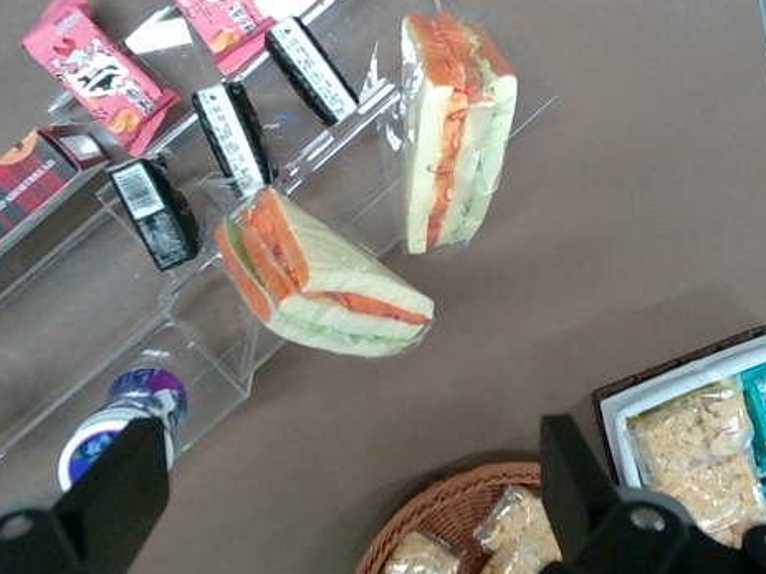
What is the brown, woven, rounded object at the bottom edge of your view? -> A wicker basket
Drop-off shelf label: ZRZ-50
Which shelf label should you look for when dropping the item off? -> ZRZ-50
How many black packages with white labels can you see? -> There are three black packages with white labels.
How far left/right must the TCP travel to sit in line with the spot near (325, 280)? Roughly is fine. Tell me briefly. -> 3 centimeters left, approximately.
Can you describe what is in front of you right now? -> I'm looking down at a grey-brown surface with a clear stepped rack that holds small packaged snacks and a white and purple bottle. Two wrapped wedges of layered white bread with orange and green filling are at the rack's edge. Clear-wrapped, pale, crumbly-looking snacks sit in a basket and a lined tray near the bottom and right, and parts of my black gripper show at the bottom.
